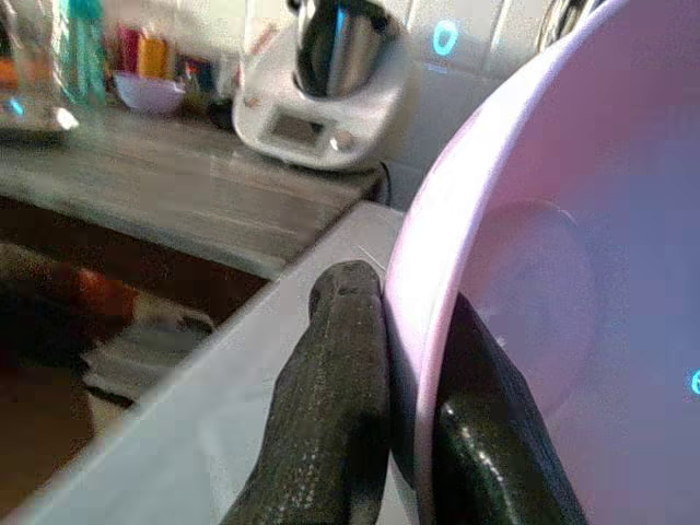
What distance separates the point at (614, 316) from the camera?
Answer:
141 millimetres
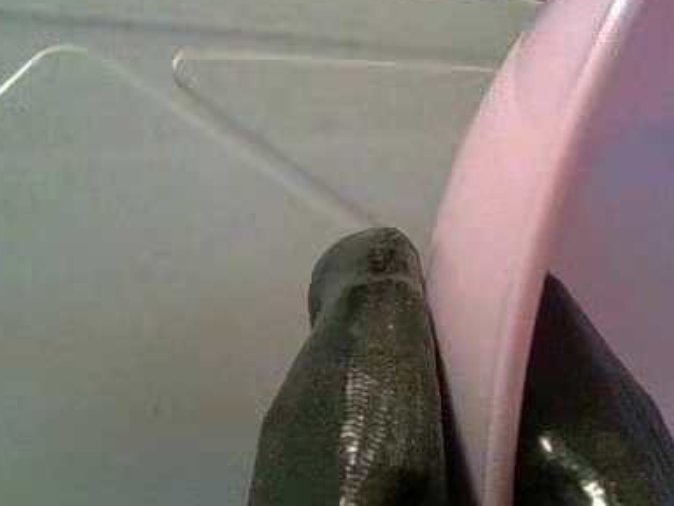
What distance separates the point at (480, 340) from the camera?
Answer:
64 millimetres
